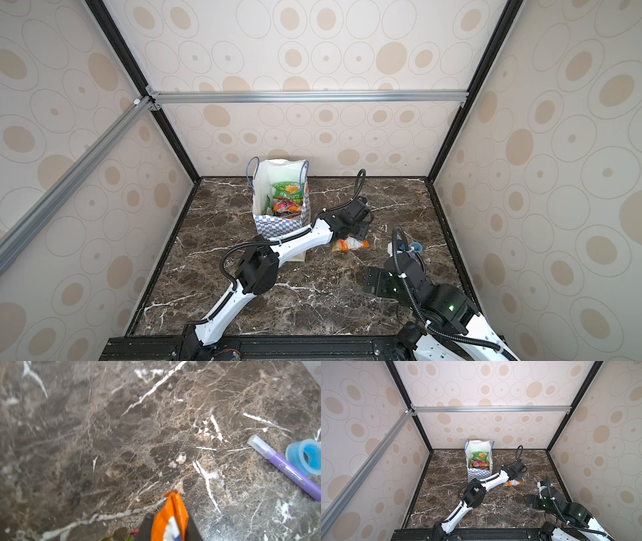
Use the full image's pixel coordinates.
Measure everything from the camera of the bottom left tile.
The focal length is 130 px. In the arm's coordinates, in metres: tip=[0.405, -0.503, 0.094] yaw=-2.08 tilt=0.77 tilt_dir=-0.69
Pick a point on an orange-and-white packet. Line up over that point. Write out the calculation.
Orange-and-white packet: at (174, 508)
Where the gripper would land: (167, 520)
Gap right in the image ≈ 0.002 m
Gap up in the image ≈ 0.009 m
Image right, in the arm's axes = (cos(yaw), sin(yaw)) = (cos(-2.08), sin(-2.08)) = (-0.487, -0.873)
Image up, in the arm's axes = (-sin(yaw), cos(yaw)) = (0.873, -0.487)
Move = gap right * image right + gap up * image up = 0.002 * (-0.487, -0.873) + 0.009 * (0.873, -0.487) = (0.007, -0.006) m
Goal = tip + move = (0.405, -0.503) + (0.007, -0.006) = (0.412, -0.509) m
Length of the move = sqrt(0.007^2 + (-0.006)^2) = 0.009 m
Already lined up (within 0.02 m)? 0.009 < 0.02, so yes
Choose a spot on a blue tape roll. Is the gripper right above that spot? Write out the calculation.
Blue tape roll: at (293, 457)
Where the gripper would land: (167, 520)
Gap right in the image ≈ 0.197 m
Gap up in the image ≈ 0.060 m
Image right, in the arm's axes = (cos(yaw), sin(yaw)) = (cos(-2.08), sin(-2.08)) = (-0.487, -0.873)
Image up, in the arm's axes = (-sin(yaw), cos(yaw)) = (0.873, -0.487)
Move = gap right * image right + gap up * image up = 0.197 * (-0.487, -0.873) + 0.060 * (0.873, -0.487) = (-0.044, -0.201) m
Goal = tip + move = (0.405, -0.503) + (-0.044, -0.201) = (0.361, -0.704) m
Length of the move = sqrt((-0.044)^2 + (-0.201)^2) = 0.206 m
Lined up (within 0.02 m)? 0.206 >= 0.02, so no
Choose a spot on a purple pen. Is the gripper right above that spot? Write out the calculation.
Purple pen: at (291, 469)
Where the gripper would land: (167, 520)
Gap right in the image ≈ 0.185 m
Gap up in the image ≈ 0.042 m
Image right, in the arm's axes = (cos(yaw), sin(yaw)) = (cos(-2.08), sin(-2.08)) = (-0.487, -0.873)
Image up, in the arm's axes = (-sin(yaw), cos(yaw)) = (0.873, -0.487)
Move = gap right * image right + gap up * image up = 0.185 * (-0.487, -0.873) + 0.042 * (0.873, -0.487) = (-0.053, -0.182) m
Goal = tip + move = (0.405, -0.503) + (-0.053, -0.182) = (0.352, -0.685) m
Length of the move = sqrt((-0.053)^2 + (-0.182)^2) = 0.190 m
Lined up (within 0.02 m)? 0.190 >= 0.02, so no
